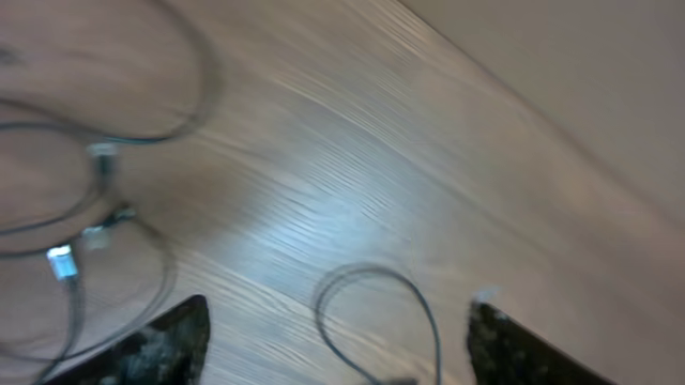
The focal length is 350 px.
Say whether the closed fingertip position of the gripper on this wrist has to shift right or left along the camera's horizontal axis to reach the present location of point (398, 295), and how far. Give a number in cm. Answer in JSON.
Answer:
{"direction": "right", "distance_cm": 6.9}

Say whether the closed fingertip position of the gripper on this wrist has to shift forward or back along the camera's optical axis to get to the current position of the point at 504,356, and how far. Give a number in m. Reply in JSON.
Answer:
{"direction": "back", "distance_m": 0.020}

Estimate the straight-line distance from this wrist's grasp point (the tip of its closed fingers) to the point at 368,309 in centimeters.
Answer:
34.4

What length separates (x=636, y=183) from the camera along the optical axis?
528 millimetres

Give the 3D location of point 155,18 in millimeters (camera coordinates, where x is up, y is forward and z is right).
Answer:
(179, 351, -192)

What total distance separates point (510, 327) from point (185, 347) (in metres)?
0.074

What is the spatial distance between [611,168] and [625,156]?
0.133ft

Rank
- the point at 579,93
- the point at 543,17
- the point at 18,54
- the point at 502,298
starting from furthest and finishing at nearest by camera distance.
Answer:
the point at 502,298, the point at 579,93, the point at 543,17, the point at 18,54

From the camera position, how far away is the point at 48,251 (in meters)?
0.323

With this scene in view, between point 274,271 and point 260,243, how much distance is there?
3.5 centimetres

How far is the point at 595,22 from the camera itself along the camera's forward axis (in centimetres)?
33.9

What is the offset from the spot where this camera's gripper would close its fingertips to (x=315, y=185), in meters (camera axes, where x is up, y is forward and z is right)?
(0.043, 0.305, -0.032)

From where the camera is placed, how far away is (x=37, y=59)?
322mm

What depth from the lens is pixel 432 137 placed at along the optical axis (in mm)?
448

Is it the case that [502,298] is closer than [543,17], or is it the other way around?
[543,17]

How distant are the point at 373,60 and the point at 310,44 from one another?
0.078 metres

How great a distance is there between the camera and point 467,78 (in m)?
0.464

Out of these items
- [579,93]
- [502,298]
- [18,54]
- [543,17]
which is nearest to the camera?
[18,54]

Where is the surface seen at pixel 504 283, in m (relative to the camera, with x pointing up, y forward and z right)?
(-0.126, 0.481, 0.224)

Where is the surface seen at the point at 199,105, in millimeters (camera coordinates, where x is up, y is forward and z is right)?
(93, 364, -151)

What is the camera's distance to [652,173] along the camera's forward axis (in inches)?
19.39

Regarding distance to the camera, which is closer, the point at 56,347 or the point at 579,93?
the point at 56,347

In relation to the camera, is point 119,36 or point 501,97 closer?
point 119,36

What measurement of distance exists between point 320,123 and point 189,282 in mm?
223

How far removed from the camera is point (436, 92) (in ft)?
1.475

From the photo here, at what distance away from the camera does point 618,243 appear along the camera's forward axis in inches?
21.58

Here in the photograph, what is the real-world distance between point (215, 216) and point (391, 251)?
20.9 centimetres
